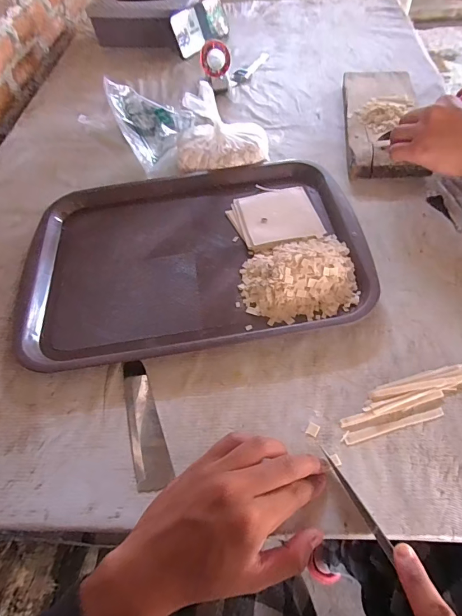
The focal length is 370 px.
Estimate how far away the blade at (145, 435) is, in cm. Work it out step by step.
Opposite edges: (135, 361), (157, 492)
Physical size ≈ 13.1 cm
Size in the image = √((157 - 135)² + (492 - 361)²) = 133 px
Depth = focal length × physical size / size in the image = 370 × 13.1 / 133 = 36.4 cm
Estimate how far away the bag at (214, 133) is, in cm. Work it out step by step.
Opposite edges: (177, 141), (268, 140)
Physical size ≈ 13.9 cm
Size in the image = √((268 - 177)² + (141 - 140)²) = 91 px
Depth = focal length × physical size / size in the image = 370 × 13.9 / 91 = 56.5 cm
